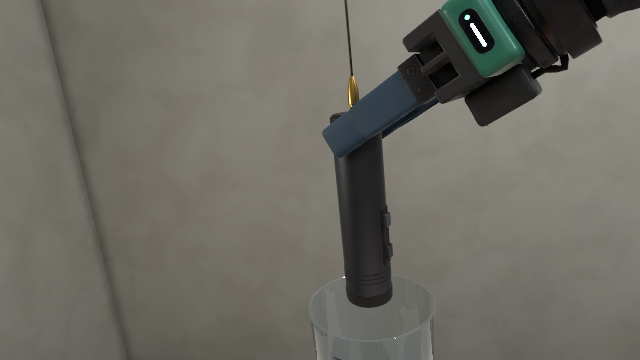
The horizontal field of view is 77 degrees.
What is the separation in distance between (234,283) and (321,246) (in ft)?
1.158

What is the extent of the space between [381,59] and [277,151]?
428 millimetres

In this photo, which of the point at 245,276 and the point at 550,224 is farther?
the point at 245,276

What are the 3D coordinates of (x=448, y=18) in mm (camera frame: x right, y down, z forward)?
(53, -66, 164)

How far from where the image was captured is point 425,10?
113.3 cm

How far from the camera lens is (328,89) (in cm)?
122.4

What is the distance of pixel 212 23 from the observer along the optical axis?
48.25 inches

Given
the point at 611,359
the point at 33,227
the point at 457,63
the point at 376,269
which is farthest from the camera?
the point at 611,359

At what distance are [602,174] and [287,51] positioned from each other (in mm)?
995

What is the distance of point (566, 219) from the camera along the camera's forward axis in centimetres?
121.6

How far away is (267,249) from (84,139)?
0.735m

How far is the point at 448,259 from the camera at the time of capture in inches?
51.18

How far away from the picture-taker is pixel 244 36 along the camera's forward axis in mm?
1221

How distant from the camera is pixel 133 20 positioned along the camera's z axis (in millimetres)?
1258

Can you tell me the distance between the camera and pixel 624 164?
3.793 ft

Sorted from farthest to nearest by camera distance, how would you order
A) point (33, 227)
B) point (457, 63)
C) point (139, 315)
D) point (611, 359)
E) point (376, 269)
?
point (139, 315) → point (611, 359) → point (33, 227) → point (376, 269) → point (457, 63)

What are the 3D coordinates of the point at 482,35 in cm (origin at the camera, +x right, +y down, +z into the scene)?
(6.4, -5.7, 15.8)

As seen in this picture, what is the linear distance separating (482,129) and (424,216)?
0.317 meters

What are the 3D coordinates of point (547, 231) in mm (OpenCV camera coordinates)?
(699, 158, 1233)

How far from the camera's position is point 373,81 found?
3.935ft

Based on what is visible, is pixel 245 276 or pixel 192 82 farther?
pixel 245 276

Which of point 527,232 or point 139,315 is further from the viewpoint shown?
point 139,315

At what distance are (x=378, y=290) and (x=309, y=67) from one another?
1.048 m
